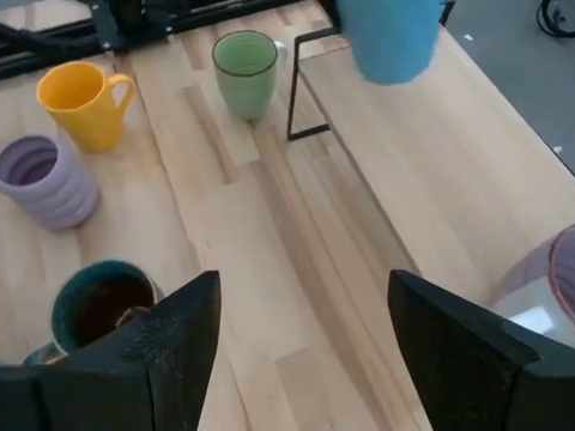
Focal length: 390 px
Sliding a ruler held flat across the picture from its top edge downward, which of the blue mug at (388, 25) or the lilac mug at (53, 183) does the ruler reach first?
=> The blue mug.
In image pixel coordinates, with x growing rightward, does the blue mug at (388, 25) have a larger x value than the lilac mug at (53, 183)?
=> Yes.
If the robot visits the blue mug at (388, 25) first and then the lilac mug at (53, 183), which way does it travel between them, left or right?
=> Left.
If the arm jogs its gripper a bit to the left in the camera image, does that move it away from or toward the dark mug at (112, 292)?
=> Toward.
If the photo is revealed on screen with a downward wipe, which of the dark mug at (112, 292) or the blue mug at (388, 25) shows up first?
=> The blue mug.
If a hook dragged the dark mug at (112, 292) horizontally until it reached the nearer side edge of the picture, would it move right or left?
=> Left.
